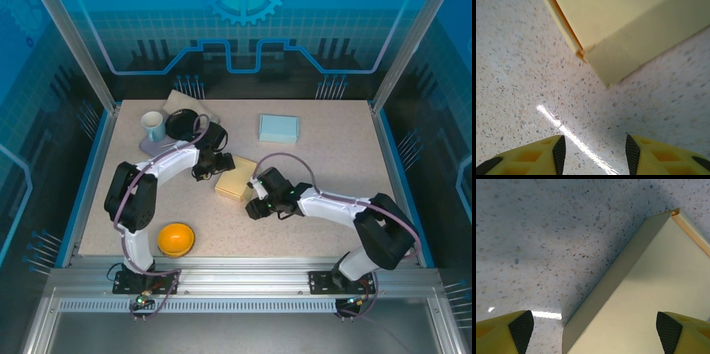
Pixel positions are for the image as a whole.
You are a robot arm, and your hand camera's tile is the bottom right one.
**Question:** What's the z-distance of the box at <648, 299> from the camera?
**Answer:** 0.120 metres

**Question:** How far should you strafe to line up with the box at <648, 299>?
**Answer:** 0.045 metres to the right

